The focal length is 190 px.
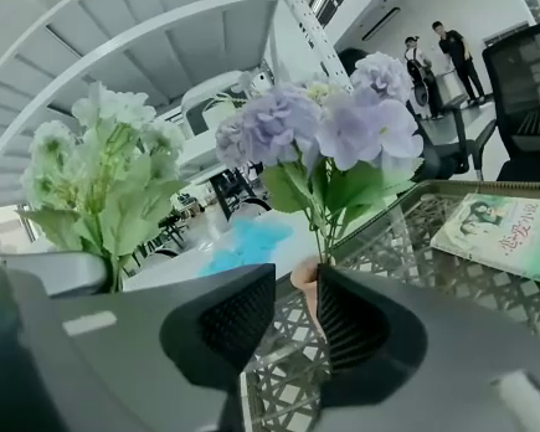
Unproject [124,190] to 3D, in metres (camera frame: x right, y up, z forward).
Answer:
(-0.110, 0.014, 0.127)

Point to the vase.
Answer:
(307, 282)

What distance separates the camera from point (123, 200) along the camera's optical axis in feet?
0.42

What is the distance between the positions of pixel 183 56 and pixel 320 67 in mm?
577

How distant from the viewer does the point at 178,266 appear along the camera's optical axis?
2.911 ft

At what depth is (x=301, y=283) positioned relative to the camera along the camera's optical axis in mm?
181

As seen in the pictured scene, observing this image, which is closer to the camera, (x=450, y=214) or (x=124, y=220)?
(x=124, y=220)

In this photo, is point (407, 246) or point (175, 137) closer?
point (175, 137)

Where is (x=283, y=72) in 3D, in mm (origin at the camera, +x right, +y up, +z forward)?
(51, 732, 790)

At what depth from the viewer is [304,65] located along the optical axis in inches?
23.89

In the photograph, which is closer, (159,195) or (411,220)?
(159,195)

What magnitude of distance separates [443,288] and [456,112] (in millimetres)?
911

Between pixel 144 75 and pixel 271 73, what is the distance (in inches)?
26.99

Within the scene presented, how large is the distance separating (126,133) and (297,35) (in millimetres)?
744

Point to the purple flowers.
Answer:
(320,132)

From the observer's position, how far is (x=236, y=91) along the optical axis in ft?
1.89

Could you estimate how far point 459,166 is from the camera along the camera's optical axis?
0.64 metres

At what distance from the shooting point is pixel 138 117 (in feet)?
0.47

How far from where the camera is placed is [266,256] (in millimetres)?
571
